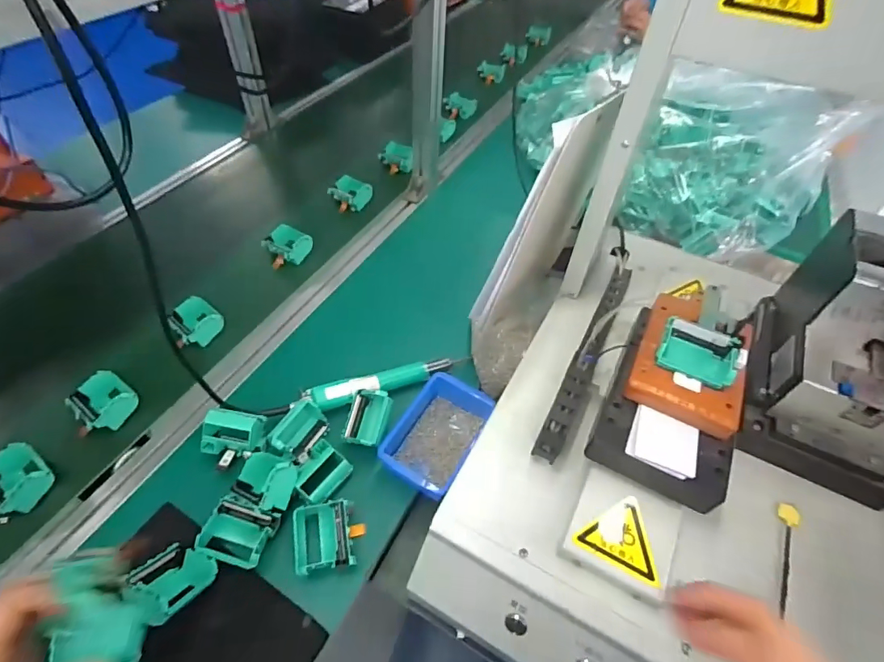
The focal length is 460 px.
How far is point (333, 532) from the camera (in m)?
0.499
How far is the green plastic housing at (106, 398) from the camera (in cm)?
60.2
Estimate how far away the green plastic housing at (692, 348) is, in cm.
45.6
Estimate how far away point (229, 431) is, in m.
0.549
